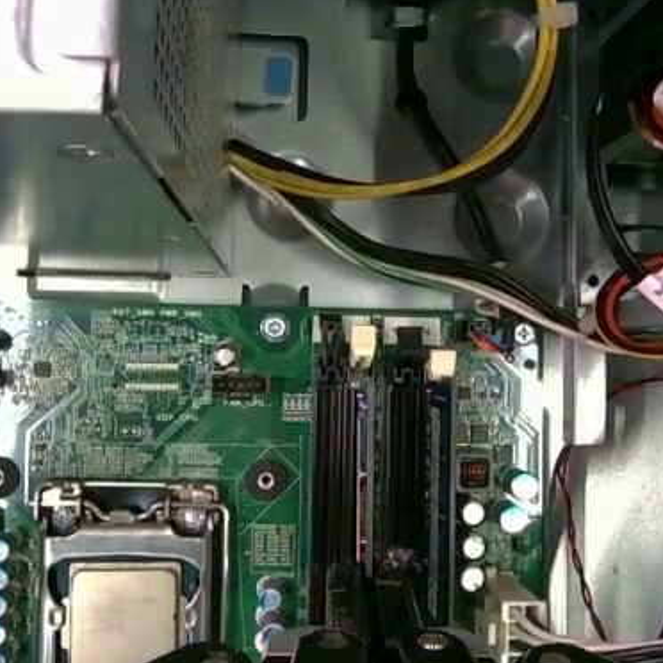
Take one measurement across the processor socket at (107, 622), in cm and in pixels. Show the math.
Real span: about 2.9 cm
Edges: (68, 622), (177, 622)
Span in the image = 177 - 68 = 109 px
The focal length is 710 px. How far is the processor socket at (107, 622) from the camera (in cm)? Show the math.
Depth = focal length * real span / span in the image = 710 * 2.9 / 109 = 18.9 cm
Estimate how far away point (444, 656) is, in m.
0.100
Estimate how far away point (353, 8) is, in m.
0.220
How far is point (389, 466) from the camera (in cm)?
19.6
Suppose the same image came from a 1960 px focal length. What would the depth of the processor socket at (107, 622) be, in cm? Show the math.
Depth = focal length * real span / span in the image = 1960 * 2.9 / 109 = 52.1 cm
